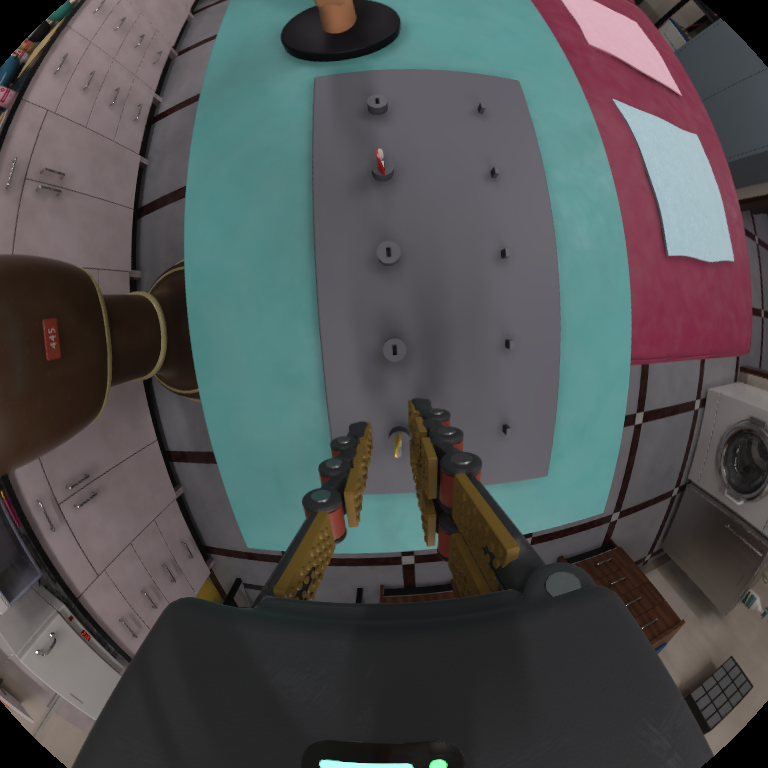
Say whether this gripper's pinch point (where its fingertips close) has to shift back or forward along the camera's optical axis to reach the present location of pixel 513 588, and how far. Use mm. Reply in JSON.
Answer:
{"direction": "back", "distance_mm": 114}

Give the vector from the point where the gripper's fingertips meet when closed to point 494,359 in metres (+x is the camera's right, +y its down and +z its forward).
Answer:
(0.089, -0.056, 0.073)

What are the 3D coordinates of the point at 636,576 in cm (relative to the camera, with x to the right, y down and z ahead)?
(129.1, 98.4, 91.3)

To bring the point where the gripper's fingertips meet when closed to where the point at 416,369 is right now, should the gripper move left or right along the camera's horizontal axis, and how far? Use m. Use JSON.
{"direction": "right", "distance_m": 0.023}

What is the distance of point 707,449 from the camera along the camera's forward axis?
1.011 meters

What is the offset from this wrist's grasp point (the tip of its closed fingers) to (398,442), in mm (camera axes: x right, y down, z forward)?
(7, 9, 62)

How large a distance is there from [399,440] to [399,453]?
11 mm

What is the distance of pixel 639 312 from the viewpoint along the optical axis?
330 millimetres

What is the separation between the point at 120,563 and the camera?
67.0 cm

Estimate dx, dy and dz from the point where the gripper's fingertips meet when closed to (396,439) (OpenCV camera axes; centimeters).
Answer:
(0.6, 0.9, 7.1)

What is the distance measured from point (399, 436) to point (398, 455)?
0.017 meters

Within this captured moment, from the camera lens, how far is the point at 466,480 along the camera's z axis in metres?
0.087

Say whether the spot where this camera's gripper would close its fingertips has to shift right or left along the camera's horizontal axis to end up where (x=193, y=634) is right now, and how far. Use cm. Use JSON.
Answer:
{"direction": "left", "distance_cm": 3.6}

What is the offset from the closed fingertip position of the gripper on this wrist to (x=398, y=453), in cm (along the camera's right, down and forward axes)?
(0.8, 1.9, 6.5)

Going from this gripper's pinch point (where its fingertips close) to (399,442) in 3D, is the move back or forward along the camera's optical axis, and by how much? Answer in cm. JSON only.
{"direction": "forward", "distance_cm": 6.2}

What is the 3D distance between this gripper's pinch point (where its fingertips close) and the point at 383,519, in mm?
157

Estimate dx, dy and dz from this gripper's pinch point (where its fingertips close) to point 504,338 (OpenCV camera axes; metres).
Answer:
(0.097, -0.074, 0.069)

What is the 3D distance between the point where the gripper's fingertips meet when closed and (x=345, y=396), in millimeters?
94

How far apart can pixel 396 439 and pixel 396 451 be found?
1.8 cm

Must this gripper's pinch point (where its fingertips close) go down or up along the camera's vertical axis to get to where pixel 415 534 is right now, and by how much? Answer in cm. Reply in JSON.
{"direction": "down", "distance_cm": 12.3}
